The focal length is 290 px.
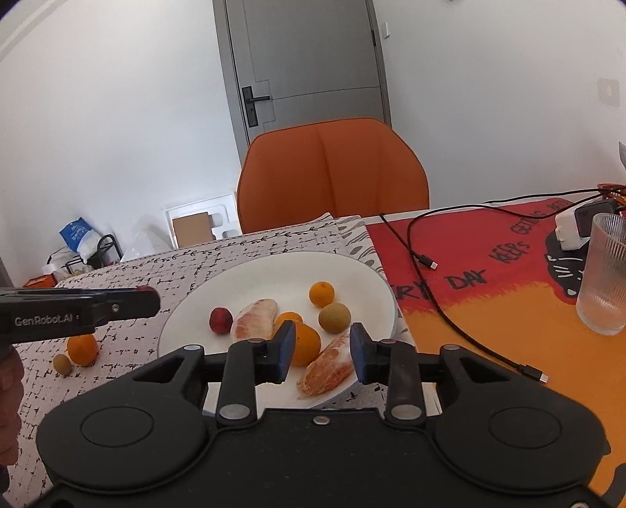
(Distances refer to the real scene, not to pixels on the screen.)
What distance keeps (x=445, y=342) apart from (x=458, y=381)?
0.184 metres

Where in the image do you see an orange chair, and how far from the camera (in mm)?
(333,172), 740 mm

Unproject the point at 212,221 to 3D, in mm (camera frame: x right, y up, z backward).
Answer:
(-653, 220, -1661)

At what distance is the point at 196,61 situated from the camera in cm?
124.9

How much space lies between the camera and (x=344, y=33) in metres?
1.268

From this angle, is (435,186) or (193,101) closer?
(435,186)

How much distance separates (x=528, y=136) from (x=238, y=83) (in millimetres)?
1405

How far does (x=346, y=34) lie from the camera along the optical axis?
4.169 ft

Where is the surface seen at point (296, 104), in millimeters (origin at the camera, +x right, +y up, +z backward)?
(-136, 840, -1440)

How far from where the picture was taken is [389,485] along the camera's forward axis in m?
0.037

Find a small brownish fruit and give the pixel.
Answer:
[63, 364]

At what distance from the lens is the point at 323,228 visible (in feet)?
1.508

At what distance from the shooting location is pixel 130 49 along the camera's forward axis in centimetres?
111.2

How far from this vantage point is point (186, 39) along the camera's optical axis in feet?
3.829

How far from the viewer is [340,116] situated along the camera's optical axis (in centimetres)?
149.6

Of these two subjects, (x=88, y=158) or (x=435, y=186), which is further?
(x=88, y=158)

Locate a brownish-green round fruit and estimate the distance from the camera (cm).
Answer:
[335, 317], 24.0 cm

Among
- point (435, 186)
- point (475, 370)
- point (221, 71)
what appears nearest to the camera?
point (475, 370)

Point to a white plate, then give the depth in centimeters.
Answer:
(368, 274), 26.5 centimeters

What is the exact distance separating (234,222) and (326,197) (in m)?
1.077

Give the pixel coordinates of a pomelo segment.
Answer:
[329, 365]

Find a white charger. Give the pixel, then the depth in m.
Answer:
[569, 231], 0.293 m

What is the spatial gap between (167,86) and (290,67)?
0.716 metres
